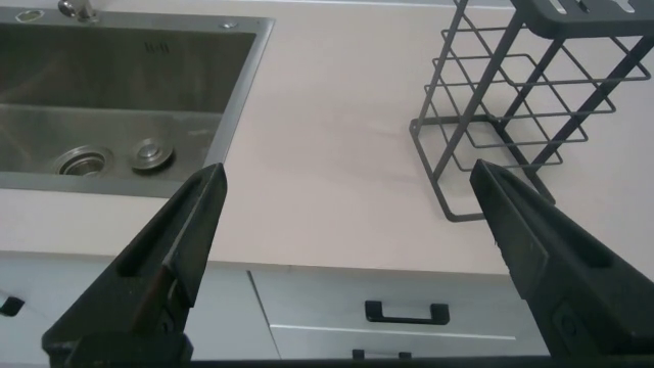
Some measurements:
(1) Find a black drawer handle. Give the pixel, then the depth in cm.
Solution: (407, 320), 38.5 centimeters
